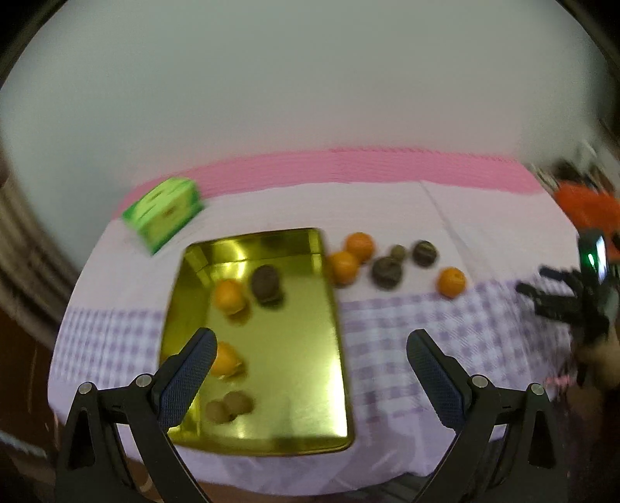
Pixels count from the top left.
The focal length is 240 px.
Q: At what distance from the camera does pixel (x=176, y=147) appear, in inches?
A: 18.2 in
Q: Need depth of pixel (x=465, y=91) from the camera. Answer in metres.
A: 0.377 m
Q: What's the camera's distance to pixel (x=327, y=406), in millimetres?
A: 195 mm
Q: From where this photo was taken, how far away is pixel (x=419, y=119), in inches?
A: 17.9 in
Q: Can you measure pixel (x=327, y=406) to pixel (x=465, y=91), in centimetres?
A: 69.3 cm
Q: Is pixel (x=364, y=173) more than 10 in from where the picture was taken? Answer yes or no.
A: yes
